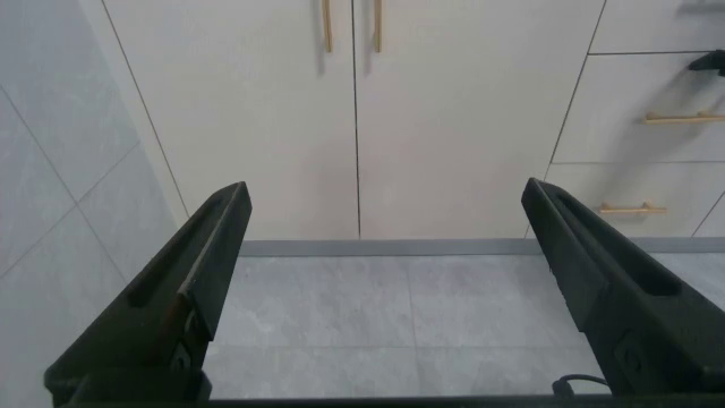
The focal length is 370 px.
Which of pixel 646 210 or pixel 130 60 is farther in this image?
pixel 646 210

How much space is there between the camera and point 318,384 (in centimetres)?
77.8

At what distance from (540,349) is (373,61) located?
726 mm

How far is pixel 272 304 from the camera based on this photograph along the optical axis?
933 millimetres

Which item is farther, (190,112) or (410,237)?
(410,237)

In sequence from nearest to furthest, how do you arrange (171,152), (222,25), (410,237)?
(222,25) → (171,152) → (410,237)

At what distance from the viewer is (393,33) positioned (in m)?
0.620

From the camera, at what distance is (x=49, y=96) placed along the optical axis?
0.522 metres

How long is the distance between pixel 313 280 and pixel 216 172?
38.1 cm

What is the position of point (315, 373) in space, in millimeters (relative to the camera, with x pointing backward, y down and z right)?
(-798, 359, -105)

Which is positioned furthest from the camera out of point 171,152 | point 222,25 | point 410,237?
point 410,237

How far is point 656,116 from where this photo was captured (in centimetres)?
73.3

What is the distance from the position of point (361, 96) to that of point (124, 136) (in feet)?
1.513

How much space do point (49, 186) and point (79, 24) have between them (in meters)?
0.272

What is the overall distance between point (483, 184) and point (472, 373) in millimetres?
419

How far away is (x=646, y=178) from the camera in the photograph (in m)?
0.833

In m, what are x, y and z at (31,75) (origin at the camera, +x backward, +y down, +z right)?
(-0.494, -0.186, -0.459)

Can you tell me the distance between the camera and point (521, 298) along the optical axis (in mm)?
929

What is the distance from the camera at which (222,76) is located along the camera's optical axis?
2.176 feet

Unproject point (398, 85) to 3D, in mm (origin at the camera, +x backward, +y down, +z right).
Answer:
(-679, -231, 65)

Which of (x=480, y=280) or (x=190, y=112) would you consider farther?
(x=480, y=280)

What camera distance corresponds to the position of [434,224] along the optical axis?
0.910 m

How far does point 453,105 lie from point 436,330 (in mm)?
516
